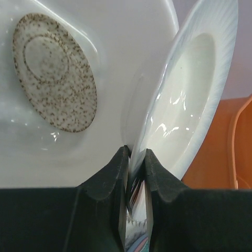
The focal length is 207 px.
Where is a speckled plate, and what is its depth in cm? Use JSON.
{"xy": [52, 71], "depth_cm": 29.4}
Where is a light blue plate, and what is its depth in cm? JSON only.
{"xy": [189, 94], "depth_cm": 21.8}
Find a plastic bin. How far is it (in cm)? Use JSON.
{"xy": [11, 153], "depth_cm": 26.7}
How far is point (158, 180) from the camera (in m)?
0.086
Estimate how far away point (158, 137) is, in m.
0.214
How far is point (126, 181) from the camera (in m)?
0.109
